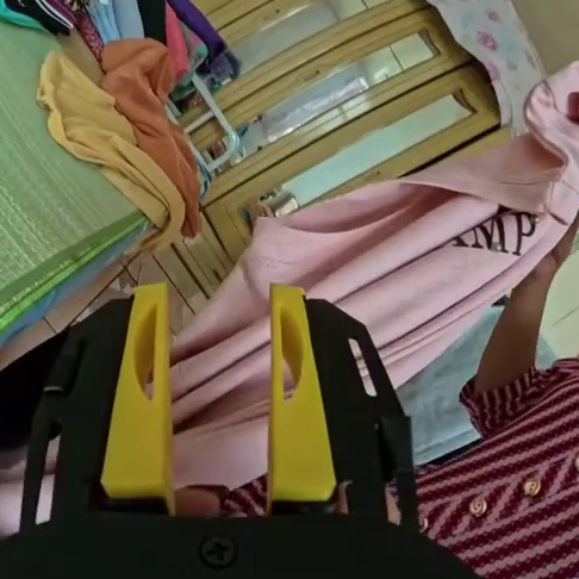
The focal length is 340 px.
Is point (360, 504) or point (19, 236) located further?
point (19, 236)

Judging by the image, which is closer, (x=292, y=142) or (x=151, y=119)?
(x=151, y=119)

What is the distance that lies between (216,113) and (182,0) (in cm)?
50.8

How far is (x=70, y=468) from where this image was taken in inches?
2.14

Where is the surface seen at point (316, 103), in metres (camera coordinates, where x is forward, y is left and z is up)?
(1.507, -0.160, 0.900)

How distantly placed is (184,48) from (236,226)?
2.919ft

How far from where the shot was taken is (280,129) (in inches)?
60.95

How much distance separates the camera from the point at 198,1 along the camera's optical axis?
122.0cm

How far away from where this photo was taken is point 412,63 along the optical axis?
57.14 inches

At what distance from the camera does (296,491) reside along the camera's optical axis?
6.2 cm

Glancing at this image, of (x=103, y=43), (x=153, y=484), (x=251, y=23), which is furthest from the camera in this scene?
(x=251, y=23)

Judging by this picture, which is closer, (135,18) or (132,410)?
(132,410)

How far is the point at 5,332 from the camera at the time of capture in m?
0.221

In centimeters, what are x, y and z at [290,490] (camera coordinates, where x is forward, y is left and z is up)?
(6.2, -0.2, -4.1)

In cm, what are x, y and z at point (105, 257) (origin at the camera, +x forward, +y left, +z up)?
(46.1, 28.0, 5.1)

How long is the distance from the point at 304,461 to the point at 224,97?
1707mm

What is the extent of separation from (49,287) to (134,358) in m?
0.303

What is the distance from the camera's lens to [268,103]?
147.9 cm

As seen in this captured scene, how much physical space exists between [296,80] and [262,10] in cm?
38.3

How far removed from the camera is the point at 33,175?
0.354 meters

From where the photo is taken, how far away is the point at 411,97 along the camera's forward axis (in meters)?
1.498

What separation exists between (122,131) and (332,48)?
1.211m

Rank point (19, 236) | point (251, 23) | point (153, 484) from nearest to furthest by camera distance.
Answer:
1. point (153, 484)
2. point (19, 236)
3. point (251, 23)
